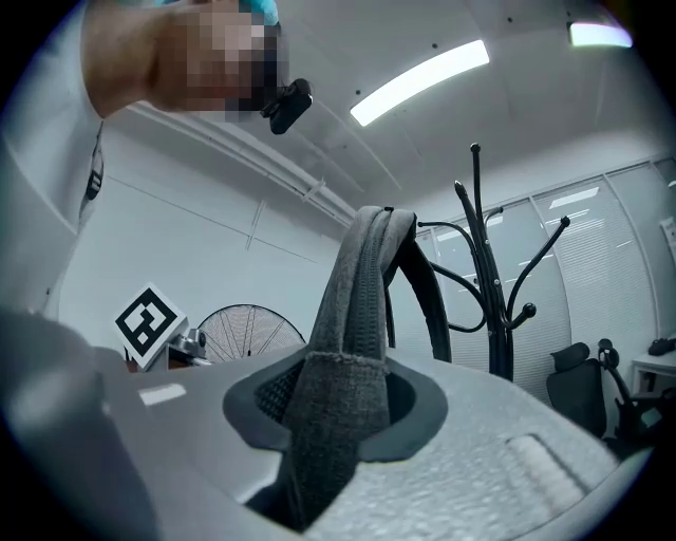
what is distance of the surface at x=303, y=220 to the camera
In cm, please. about 201.6 centimeters
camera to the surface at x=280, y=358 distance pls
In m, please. about 0.081 meters
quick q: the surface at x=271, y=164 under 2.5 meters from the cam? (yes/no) yes
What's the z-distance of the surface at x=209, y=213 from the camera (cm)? about 117.6 centimeters
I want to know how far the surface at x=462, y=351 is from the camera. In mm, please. about 1035 millimeters
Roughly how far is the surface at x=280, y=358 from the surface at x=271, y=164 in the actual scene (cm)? about 167.7 centimeters
